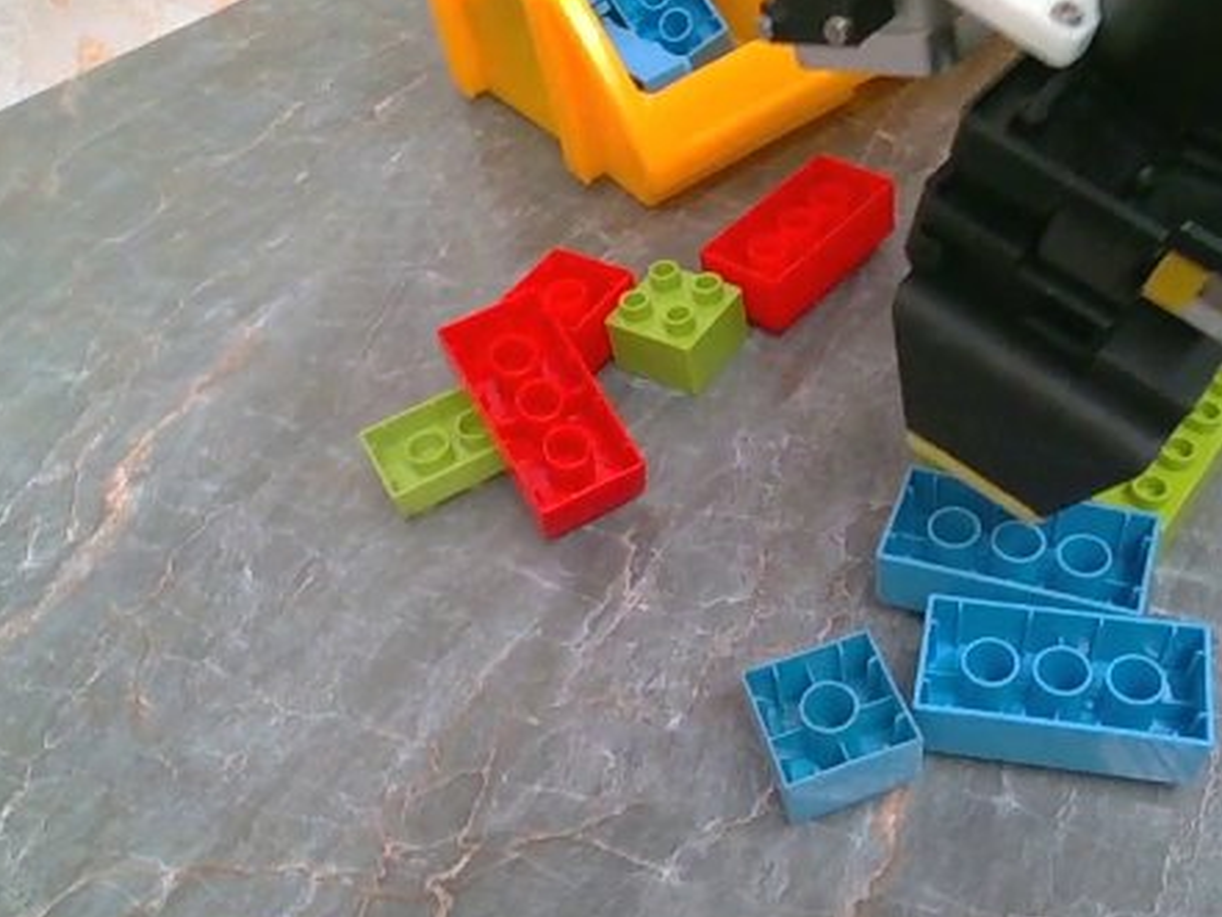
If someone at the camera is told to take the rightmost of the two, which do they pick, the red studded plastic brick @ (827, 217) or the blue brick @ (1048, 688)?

The blue brick.

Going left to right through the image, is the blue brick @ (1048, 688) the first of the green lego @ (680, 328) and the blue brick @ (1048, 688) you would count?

No.

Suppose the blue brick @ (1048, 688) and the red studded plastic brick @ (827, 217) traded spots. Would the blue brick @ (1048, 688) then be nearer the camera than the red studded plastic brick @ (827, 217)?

No.

